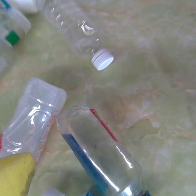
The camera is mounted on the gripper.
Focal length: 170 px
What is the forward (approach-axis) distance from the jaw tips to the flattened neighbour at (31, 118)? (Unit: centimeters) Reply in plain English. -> Still 10.6 centimetres.
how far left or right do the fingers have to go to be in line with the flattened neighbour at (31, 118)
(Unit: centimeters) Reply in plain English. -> About 10.5 centimetres left, I think.
